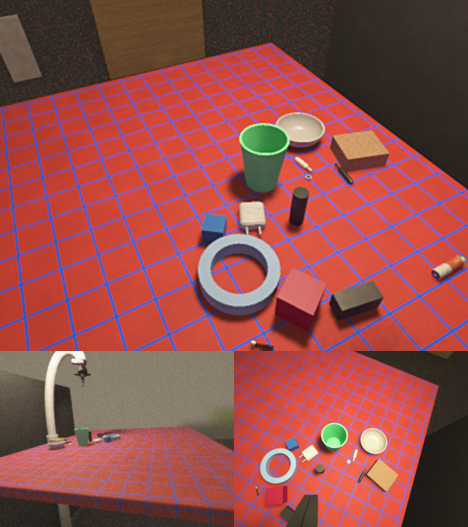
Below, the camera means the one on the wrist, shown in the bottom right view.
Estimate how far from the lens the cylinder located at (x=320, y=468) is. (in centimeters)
38.6 cm
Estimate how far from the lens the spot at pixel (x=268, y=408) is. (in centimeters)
48.5 cm
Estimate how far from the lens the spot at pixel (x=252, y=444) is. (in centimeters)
43.4 cm
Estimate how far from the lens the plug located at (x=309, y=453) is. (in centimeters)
44.0 cm
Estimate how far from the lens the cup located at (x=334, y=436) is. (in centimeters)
47.9 cm
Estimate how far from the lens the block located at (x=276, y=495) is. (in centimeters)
36.1 cm
